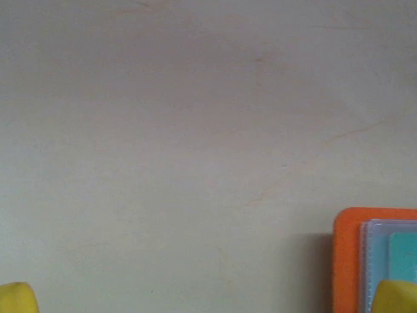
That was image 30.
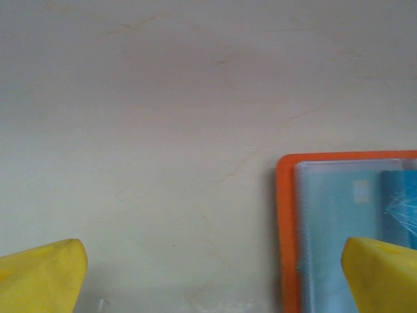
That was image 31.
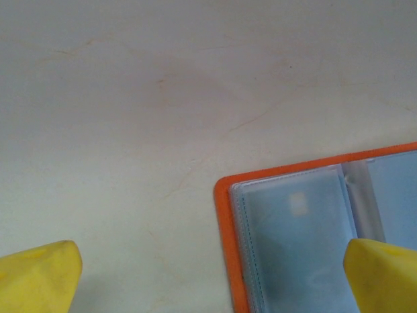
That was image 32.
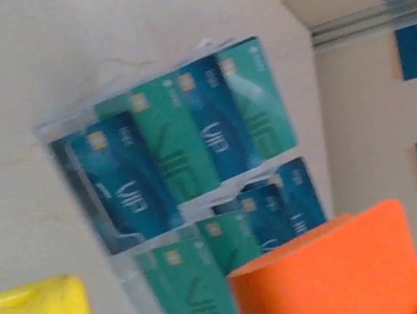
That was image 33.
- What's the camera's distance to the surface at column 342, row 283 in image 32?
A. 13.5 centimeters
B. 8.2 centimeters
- A
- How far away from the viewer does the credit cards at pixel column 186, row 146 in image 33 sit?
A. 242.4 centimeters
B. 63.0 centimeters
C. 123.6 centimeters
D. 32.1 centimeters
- D
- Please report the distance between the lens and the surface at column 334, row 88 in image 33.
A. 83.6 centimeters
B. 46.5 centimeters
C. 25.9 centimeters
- A
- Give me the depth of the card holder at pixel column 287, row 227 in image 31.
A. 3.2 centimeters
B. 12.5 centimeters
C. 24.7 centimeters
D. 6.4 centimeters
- B
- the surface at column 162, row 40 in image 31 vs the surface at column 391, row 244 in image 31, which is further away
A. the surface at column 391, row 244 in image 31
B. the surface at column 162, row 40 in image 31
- B
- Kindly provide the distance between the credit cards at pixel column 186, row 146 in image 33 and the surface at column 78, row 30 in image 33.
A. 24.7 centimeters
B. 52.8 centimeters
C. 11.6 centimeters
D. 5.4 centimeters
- C
